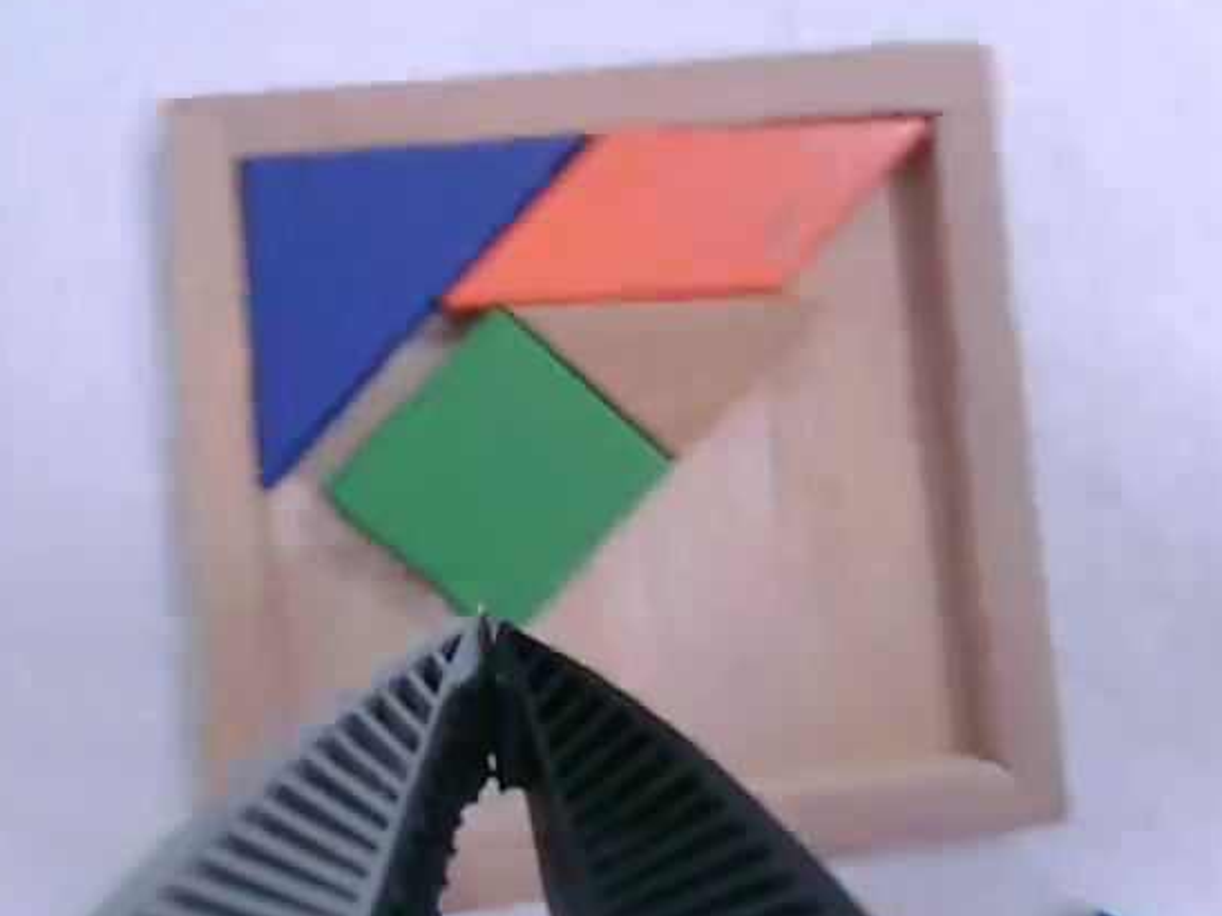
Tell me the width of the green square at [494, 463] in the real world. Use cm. Something like 3.2 cm.
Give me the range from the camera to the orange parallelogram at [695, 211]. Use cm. I'd estimate 13.9 cm.
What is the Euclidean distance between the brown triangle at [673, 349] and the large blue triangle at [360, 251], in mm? About 44 mm.
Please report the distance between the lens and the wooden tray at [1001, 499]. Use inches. Approximately 5.5 in.
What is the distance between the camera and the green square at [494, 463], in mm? I'd estimate 138 mm.
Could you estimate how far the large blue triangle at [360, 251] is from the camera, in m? That's 0.137 m.
